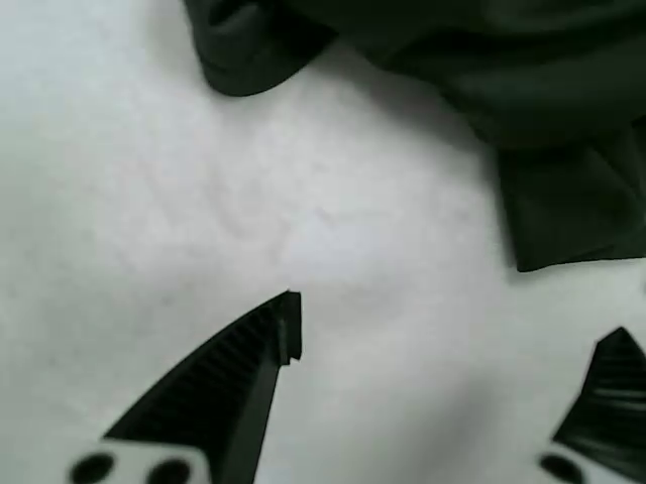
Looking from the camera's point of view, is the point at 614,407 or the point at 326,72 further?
the point at 326,72

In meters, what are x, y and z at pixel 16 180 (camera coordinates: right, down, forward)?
(-0.122, -0.024, 0.182)

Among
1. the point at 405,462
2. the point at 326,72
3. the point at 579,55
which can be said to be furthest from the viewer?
the point at 405,462

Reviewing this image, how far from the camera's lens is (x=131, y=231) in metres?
0.185

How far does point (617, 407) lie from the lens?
3.31 inches

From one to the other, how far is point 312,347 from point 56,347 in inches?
4.38

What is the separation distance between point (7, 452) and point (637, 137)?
0.980ft

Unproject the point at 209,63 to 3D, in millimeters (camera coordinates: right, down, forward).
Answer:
(-40, -63, 160)

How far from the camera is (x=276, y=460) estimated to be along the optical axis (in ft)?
0.685

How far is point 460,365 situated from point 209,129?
141 mm

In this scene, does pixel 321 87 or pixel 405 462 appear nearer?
pixel 321 87

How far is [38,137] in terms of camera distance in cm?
17.8

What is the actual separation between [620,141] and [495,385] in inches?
4.23

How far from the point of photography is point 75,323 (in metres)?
0.195

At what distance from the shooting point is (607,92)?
13.7cm

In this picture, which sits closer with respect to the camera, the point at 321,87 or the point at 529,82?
the point at 529,82

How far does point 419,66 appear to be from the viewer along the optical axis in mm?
145

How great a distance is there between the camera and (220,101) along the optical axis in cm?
17.2

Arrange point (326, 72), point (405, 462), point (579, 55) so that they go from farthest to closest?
point (405, 462), point (326, 72), point (579, 55)

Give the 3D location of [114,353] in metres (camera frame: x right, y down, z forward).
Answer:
(-0.090, 0.048, 0.198)

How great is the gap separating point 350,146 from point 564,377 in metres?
0.132

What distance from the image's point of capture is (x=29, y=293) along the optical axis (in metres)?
0.193

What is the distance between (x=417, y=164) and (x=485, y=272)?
0.170 ft
